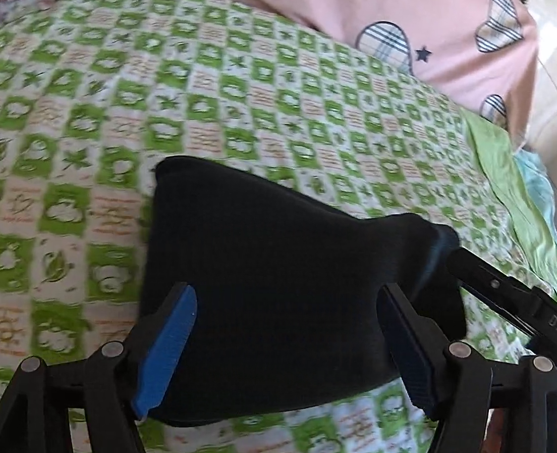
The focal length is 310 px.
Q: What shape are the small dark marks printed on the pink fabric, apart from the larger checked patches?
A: The small dark mark that is clearly visible is star-shaped.
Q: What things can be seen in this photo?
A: A folded dark cloth, a green-and-white checked sheet, a pink fabric with printed shapes, a plain light green strip of fabric, and black gripper parts are in view.
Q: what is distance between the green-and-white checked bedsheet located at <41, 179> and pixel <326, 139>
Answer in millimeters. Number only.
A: 338
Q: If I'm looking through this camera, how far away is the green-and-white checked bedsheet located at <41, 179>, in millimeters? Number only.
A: 193
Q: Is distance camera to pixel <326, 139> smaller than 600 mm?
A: yes
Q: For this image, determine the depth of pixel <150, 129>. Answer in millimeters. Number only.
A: 270
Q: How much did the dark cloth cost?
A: The photo can't tell us what the dark cloth cost.
